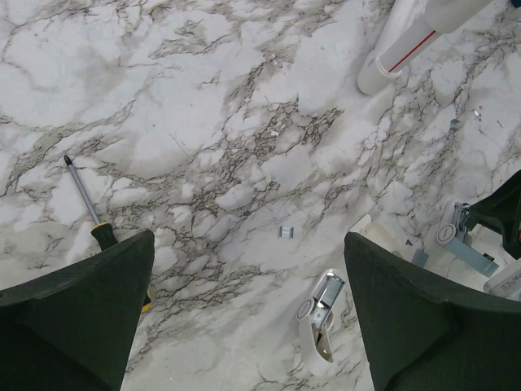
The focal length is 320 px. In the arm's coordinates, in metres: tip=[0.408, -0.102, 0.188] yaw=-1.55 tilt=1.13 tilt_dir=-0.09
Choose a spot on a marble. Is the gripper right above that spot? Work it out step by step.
Marble: pixel (216, 125)
Spot straight below the gripper: (216, 260)
Error right in the image ≈ -0.005 m
Error up in the image ≈ 0.139 m
Image right, in the arm's axes = (cos(yaw), sin(yaw)) = (cos(-1.55), sin(-1.55)) = (0.021, -1.000)
Image up, in the arm's axes = (-sin(yaw), cos(yaw)) = (1.000, 0.021)
Move = error right * image right + error up * image up = -0.005 * (0.021, -1.000) + 0.139 * (1.000, 0.021) = (0.139, 0.008) m
Target = tip + move = (0.408, -0.102) + (0.139, 0.008) = (0.547, -0.094) m
Distance to move = sqrt(0.139^2 + 0.008^2) = 0.139 m
Lined up (within 0.02 m)? 0.139 >= 0.02, so no
